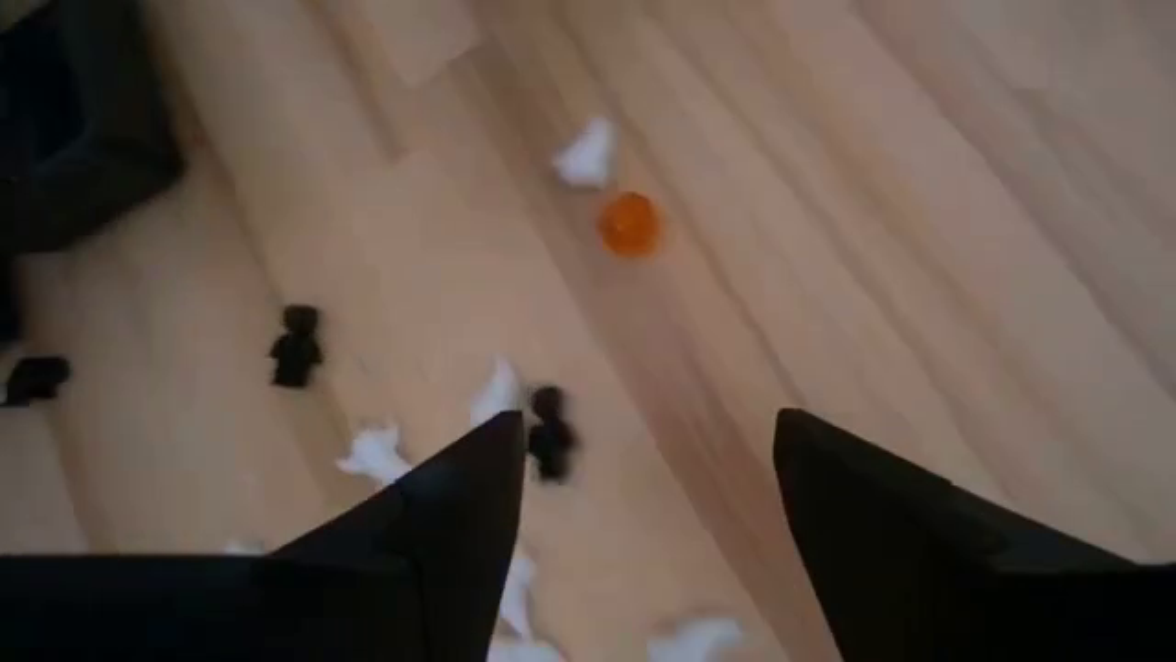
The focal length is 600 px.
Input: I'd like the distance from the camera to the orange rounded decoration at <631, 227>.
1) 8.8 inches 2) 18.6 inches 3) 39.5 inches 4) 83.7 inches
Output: 1
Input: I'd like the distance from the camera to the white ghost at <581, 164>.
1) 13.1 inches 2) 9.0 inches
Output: 2
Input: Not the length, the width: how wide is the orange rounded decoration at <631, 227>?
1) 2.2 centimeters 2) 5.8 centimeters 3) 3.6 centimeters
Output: 1
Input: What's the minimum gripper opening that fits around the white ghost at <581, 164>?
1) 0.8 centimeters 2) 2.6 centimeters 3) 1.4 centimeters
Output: 2
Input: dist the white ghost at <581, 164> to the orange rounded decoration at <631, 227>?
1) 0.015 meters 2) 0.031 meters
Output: 2
